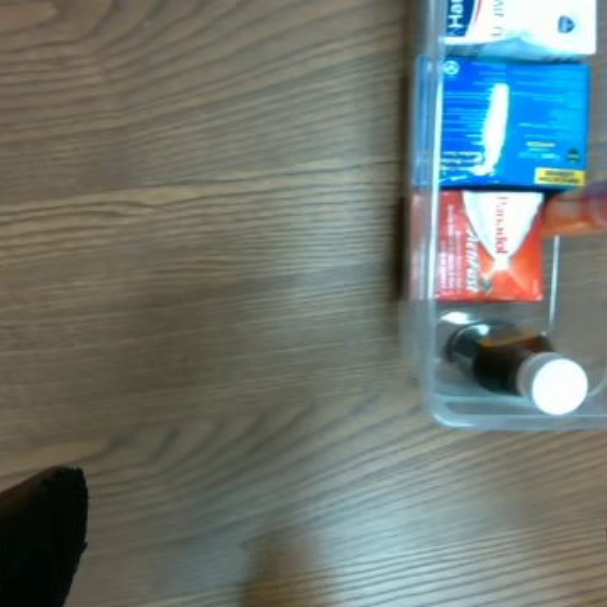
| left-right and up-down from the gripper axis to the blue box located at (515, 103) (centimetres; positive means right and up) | 10.7, 3.5 |
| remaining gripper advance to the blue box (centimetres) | 29.7 |
